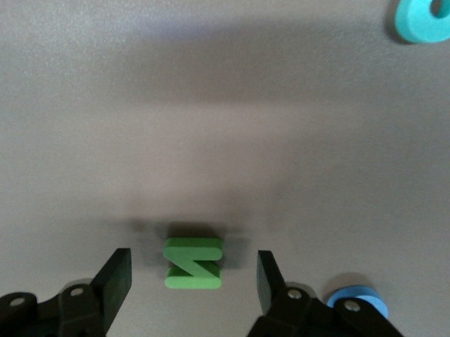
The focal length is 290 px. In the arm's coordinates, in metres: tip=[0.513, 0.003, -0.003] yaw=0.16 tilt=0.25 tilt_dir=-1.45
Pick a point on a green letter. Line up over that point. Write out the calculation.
Green letter: pixel (194, 262)
Spot straight below the gripper: (193, 270)
Error right in the picture ~ 0.000 m
Error up in the picture ~ 0.008 m
Picture right, in the arm's axes = (cos(yaw), sin(yaw)) = (cos(0.16), sin(0.16)) = (0.987, 0.159)
Picture up, in the arm's axes = (-sin(yaw), cos(yaw)) = (-0.159, 0.987)
Move = error right * picture right + error up * picture up = 0.000 * (0.987, 0.159) + 0.008 * (-0.159, 0.987) = (-0.001, 0.008) m
Goal = tip + move = (0.513, 0.003) + (-0.001, 0.008) = (0.512, 0.011) m
Distance to move = sqrt((-0.001)**2 + 0.008**2) = 0.008 m
Lined up to begin with (within 0.02 m)? 0.008 < 0.02, so yes
